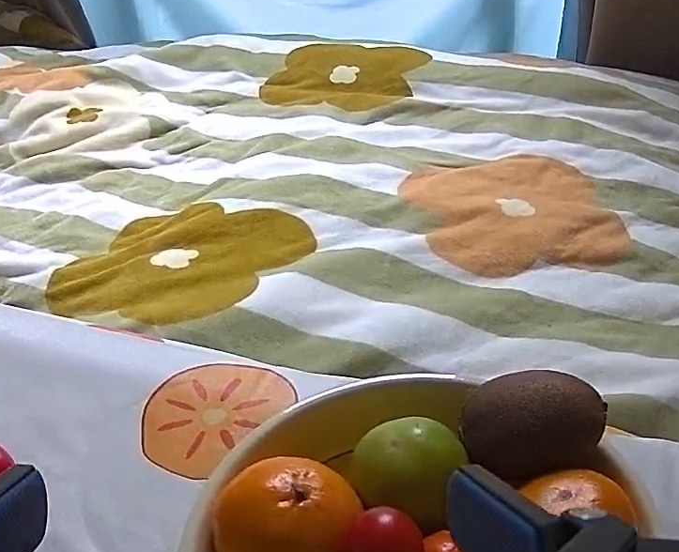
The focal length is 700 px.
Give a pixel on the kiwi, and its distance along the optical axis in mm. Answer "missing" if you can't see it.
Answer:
(533, 424), 280 mm
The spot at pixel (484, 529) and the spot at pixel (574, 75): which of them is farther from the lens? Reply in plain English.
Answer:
Depth comparison of the spot at pixel (484, 529) and the spot at pixel (574, 75): the farther is the spot at pixel (574, 75).
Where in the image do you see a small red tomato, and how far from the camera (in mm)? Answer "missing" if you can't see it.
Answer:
(385, 551), 235 mm
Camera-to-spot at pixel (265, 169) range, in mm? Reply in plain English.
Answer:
Looking through the camera, the spot at pixel (265, 169) is about 941 mm away.
